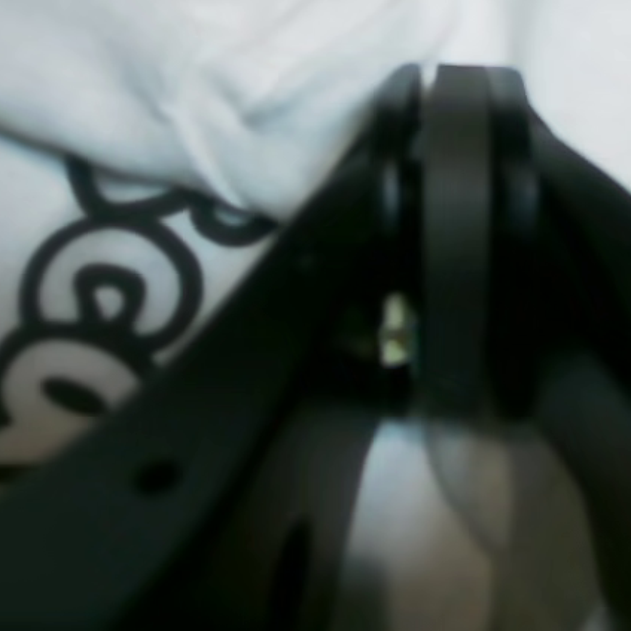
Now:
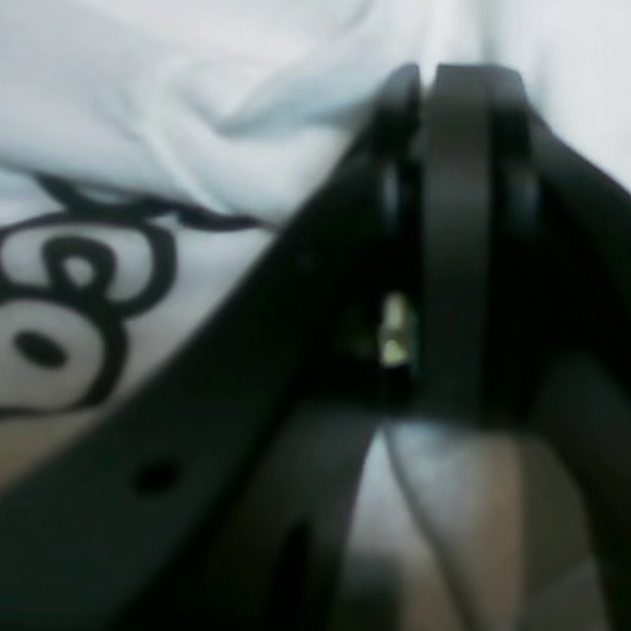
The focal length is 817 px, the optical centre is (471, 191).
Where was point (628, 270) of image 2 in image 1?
on the gripper
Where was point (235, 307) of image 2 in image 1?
on the gripper
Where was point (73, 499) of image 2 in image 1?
on the gripper
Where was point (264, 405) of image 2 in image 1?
on the gripper
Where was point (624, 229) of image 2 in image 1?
on the gripper
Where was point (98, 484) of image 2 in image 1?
on the gripper
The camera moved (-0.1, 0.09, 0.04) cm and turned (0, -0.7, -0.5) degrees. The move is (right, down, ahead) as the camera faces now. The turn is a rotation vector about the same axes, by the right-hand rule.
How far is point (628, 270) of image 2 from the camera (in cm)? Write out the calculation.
In image 1: it moves with the camera, so can't triangulate
Estimated depth ≈ 8.0 cm
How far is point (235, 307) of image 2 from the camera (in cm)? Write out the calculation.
In image 1: it moves with the camera, so can't triangulate
Estimated depth ≈ 7.7 cm
